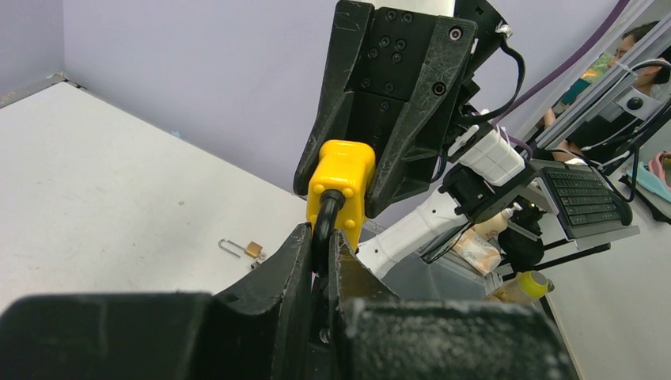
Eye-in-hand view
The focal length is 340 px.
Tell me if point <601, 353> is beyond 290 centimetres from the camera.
no
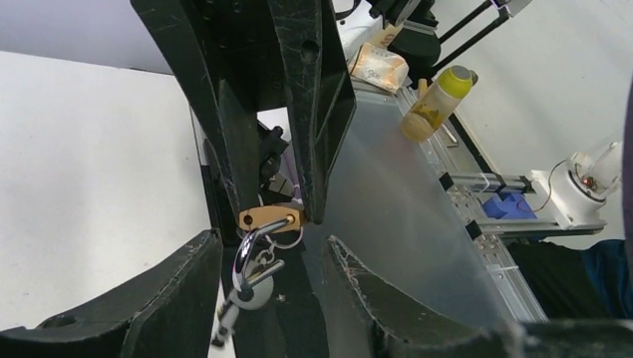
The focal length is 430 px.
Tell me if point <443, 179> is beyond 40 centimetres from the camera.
yes
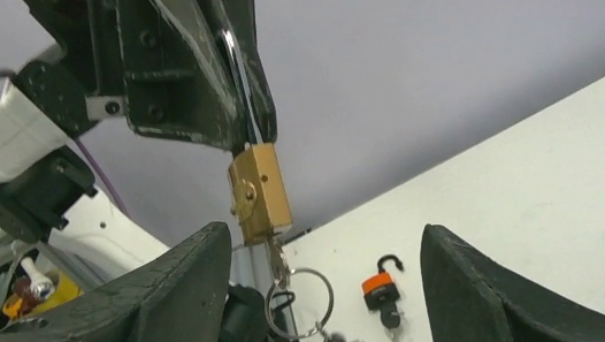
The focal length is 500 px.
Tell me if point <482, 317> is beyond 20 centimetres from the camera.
no
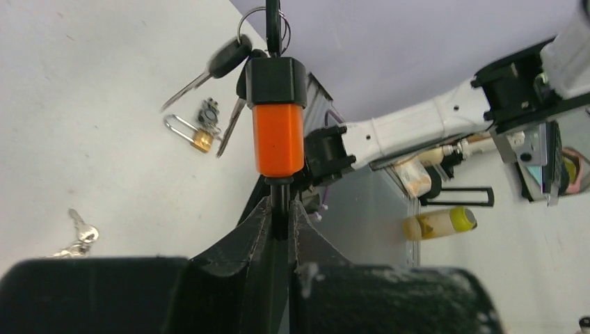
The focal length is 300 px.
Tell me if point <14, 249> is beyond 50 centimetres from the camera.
no
